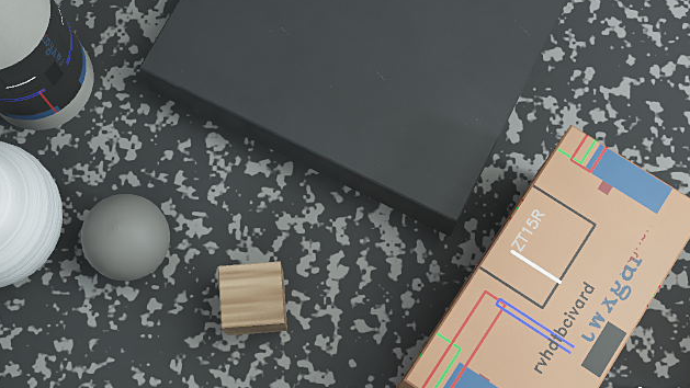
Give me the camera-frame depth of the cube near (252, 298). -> 16.7 inches
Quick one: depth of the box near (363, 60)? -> 17.8 inches
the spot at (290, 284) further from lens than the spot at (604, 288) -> yes
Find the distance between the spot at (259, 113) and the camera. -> 17.5 inches
